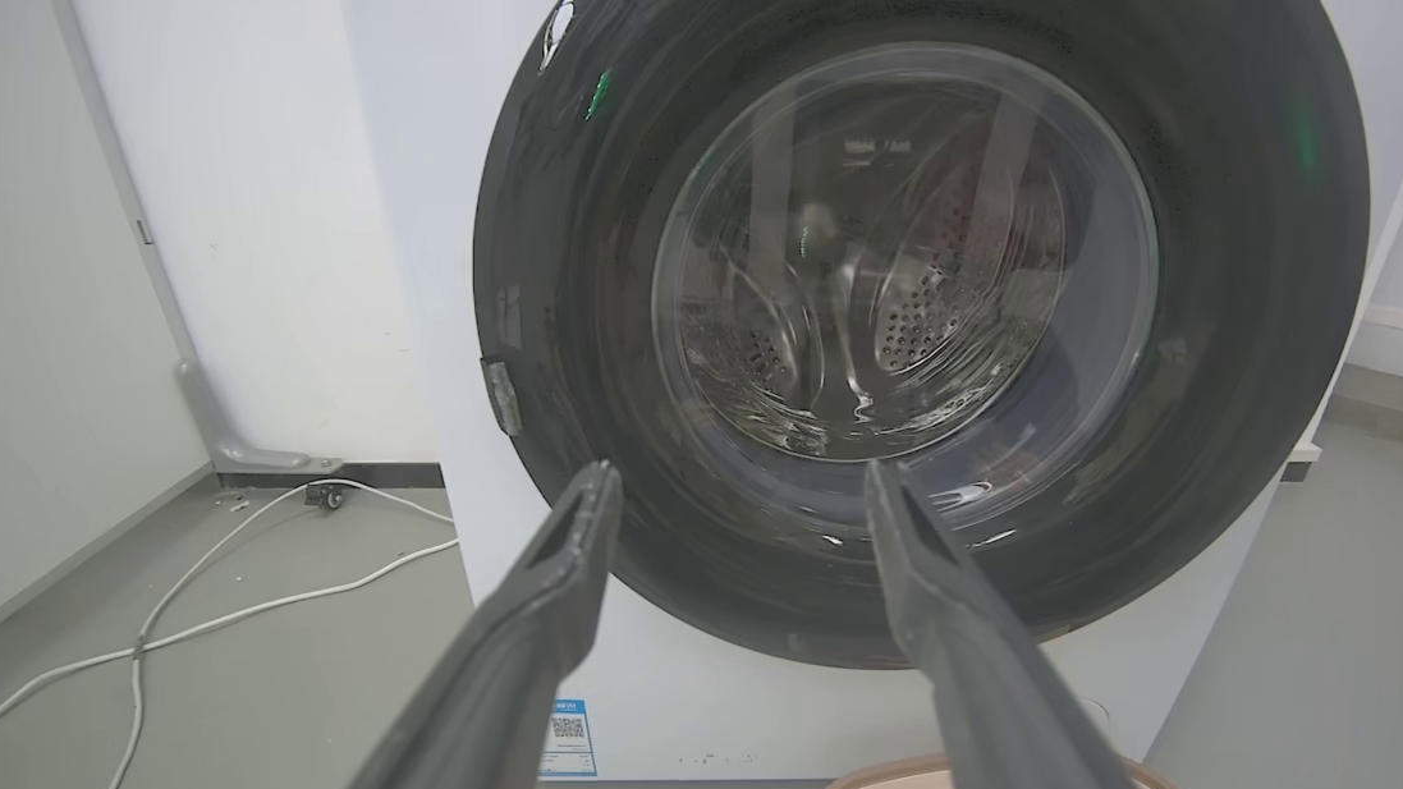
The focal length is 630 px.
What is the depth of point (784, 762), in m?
0.600
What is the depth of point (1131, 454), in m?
0.405
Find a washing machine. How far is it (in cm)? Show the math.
Pixel: (945, 234)
Endpoints: (430, 390), (1324, 390)
Size in the image = 1324 − 430 = 894 px
Actual size ≈ 54.7 cm
Depth = focal length × actual size ÷ size in the image = 630 × 54.7 ÷ 894 = 38.5 cm
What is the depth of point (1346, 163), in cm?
29.7
